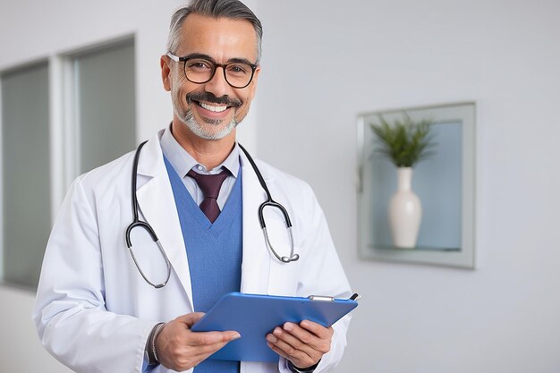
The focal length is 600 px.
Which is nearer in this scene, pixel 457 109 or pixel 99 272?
pixel 99 272

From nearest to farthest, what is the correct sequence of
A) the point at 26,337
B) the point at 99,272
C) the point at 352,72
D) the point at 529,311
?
the point at 99,272, the point at 529,311, the point at 352,72, the point at 26,337

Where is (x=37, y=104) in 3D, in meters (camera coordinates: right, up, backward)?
(-1.58, 0.53, -3.87)

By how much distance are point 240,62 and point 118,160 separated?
412 mm

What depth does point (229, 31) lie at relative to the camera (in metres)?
1.38

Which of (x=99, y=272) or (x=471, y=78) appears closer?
(x=99, y=272)

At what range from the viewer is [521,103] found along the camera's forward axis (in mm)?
2053

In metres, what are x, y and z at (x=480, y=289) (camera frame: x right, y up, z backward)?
(0.73, -0.38, -2.18)

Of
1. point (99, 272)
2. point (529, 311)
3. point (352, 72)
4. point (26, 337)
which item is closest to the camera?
point (99, 272)

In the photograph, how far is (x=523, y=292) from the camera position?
2.06m

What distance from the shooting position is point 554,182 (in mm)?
1991

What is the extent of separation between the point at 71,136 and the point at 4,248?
3.79 feet

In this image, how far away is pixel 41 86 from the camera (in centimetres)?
382

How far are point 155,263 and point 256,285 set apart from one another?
0.79 ft

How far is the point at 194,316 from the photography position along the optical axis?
114cm

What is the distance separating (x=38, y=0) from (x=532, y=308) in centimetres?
326

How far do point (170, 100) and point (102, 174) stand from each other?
4.72 ft

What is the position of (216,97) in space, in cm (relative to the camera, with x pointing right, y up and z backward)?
(-15, 21, -138)

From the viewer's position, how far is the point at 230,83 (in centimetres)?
138

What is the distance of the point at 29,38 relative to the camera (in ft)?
12.3

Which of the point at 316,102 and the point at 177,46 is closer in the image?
the point at 177,46

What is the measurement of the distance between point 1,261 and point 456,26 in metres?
3.48

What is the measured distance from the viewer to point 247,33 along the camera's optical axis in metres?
1.41
